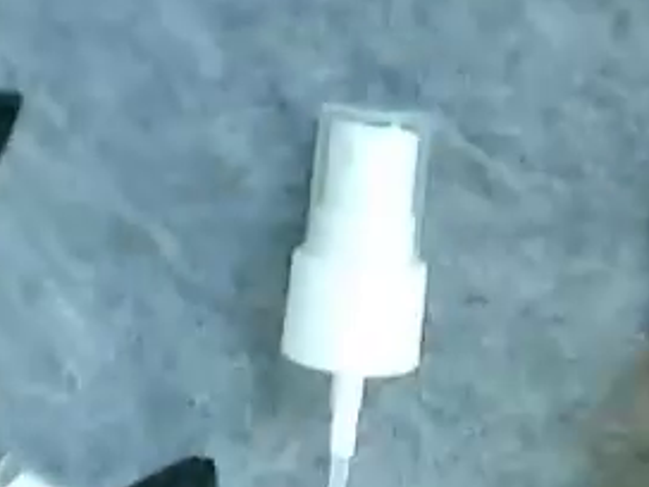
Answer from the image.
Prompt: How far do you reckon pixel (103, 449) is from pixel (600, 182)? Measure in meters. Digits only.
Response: 0.10

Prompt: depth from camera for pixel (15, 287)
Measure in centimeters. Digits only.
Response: 18

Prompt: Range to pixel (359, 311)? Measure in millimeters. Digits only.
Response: 167

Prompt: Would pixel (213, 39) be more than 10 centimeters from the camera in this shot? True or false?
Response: True.

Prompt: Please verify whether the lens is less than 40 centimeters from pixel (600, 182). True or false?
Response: True.

